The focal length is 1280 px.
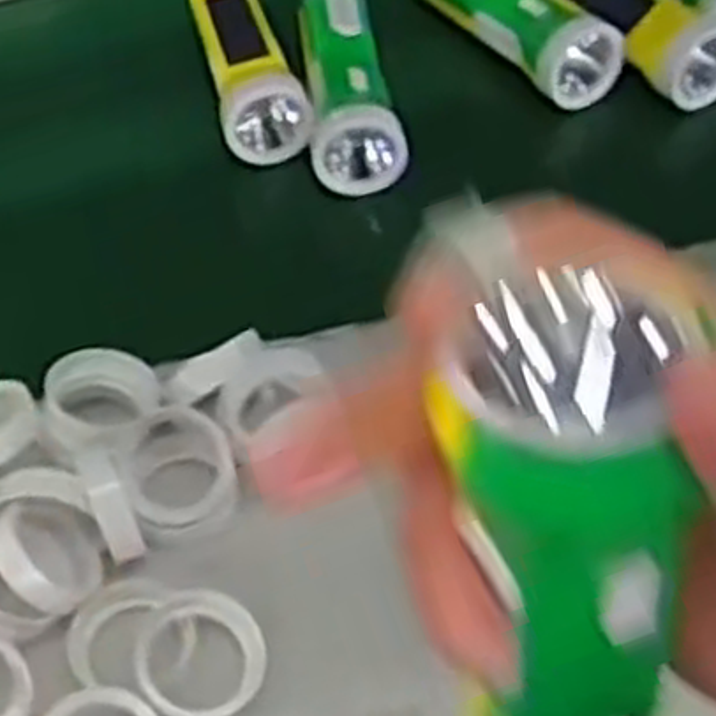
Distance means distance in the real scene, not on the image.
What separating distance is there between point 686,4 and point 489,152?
150 millimetres

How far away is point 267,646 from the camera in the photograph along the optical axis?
540mm

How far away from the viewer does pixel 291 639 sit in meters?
0.535

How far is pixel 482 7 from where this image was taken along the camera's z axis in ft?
2.632

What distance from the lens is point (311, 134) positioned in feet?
2.392

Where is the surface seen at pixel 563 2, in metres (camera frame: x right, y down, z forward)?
(0.126, -0.220, 0.792)

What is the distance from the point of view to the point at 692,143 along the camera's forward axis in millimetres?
808

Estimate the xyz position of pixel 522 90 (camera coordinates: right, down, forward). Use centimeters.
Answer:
(10.1, -16.5, 79.0)

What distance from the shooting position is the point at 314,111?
0.752 m

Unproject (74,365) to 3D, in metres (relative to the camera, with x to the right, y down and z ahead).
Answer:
(-0.137, 0.004, 0.611)

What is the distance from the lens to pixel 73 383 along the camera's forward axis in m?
0.608

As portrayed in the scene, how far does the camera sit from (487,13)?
2.618 ft

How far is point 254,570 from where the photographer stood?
1.846 feet
